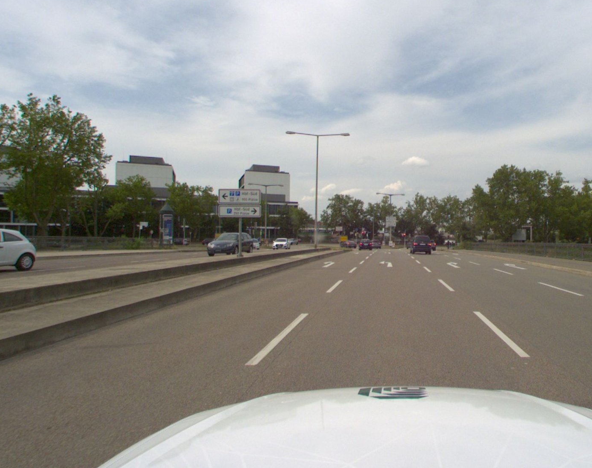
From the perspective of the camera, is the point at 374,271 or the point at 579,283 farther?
the point at 374,271

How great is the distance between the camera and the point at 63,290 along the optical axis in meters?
9.09

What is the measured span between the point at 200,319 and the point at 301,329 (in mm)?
2183

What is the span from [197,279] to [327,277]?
4438 millimetres

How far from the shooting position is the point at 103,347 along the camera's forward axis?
6.40 m

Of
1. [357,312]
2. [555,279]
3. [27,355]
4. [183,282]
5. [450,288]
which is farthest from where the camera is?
[555,279]

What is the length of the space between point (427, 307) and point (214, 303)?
4.73 m

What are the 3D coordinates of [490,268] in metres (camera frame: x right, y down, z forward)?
(8.90, 1.60, 17.44)

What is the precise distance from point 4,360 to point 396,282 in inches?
362

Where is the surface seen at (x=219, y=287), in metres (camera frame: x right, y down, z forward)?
(-1.99, 1.48, 12.46)

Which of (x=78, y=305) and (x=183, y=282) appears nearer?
(x=78, y=305)

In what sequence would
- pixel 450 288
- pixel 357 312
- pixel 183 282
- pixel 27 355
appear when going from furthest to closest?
pixel 183 282
pixel 450 288
pixel 357 312
pixel 27 355

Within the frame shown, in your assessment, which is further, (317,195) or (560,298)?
(317,195)

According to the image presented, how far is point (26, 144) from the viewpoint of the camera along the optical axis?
66.8m

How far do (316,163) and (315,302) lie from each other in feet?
94.4

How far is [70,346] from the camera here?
664 cm

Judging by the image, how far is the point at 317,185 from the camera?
37.0 meters

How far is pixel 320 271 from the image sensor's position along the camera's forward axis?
17.6 m

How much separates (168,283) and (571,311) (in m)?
9.60

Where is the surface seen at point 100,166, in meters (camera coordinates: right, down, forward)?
(-29.17, -10.49, 72.80)

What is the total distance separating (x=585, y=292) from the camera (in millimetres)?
9891

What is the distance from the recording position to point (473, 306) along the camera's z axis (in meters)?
8.05

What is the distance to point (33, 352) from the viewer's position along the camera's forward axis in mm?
6340
